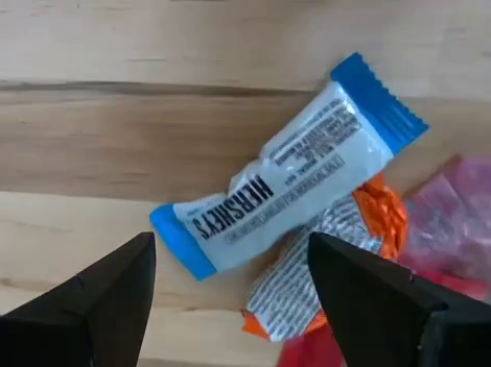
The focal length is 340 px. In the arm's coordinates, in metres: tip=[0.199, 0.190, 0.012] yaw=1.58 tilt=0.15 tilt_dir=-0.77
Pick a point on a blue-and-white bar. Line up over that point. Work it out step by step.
Blue-and-white bar: pixel (288, 167)
Going straight down, the gripper lands at: (239, 235)
Gap right in the picture: about 0.013 m
Gap up in the picture: about 0.024 m
Picture right, in the arm's axes = (cos(yaw), sin(yaw)) = (cos(1.58), sin(1.58)) = (-0.009, 1.000)
Picture up, in the arm's axes = (-sin(yaw), cos(yaw)) = (-1.000, -0.009)
Move = gap right * picture right + gap up * picture up = 0.013 * (-0.009, 1.000) + 0.024 * (-1.000, -0.009) = (-0.024, 0.013) m
Target = tip + move = (0.199, 0.190) + (-0.024, 0.013) = (0.175, 0.203) m
Length of the move = sqrt((-0.024)^2 + 0.013^2) = 0.027 m
Lined up before moving (within 0.02 m)? 0.027 >= 0.02, so no
